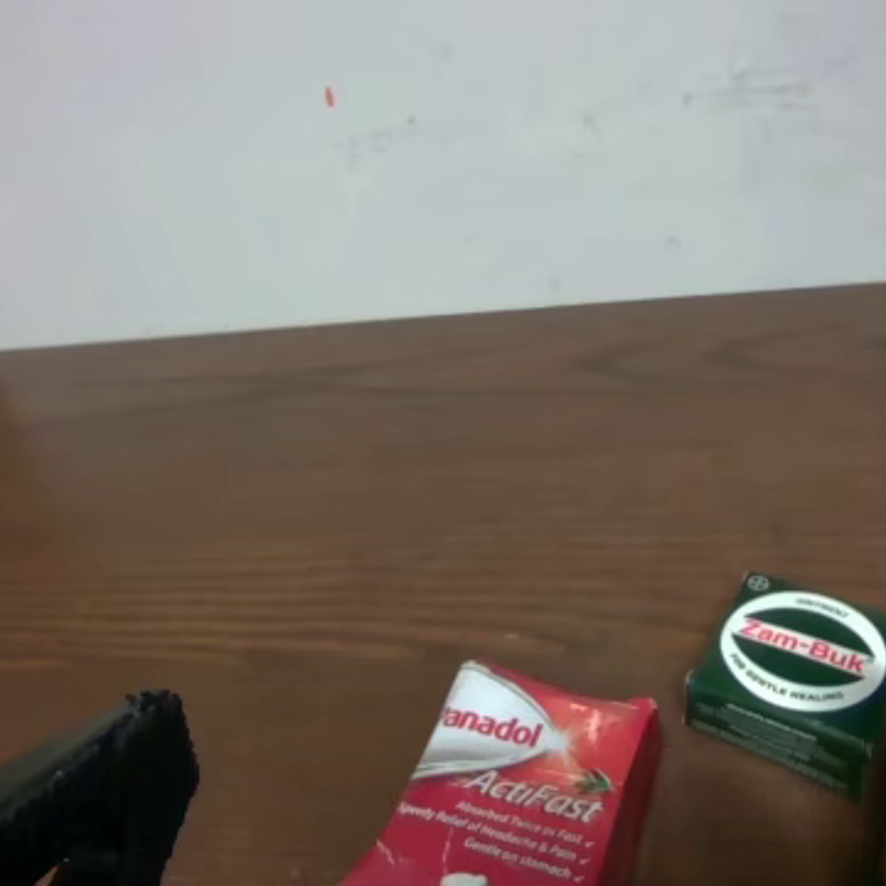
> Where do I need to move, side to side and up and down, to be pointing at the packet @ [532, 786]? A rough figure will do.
0 cm to the left, then 12 cm down
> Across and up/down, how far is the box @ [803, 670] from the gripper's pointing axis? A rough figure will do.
9 cm to the right, then 11 cm down
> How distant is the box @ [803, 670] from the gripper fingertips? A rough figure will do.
20 cm
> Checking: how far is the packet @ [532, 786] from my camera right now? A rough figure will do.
23 cm
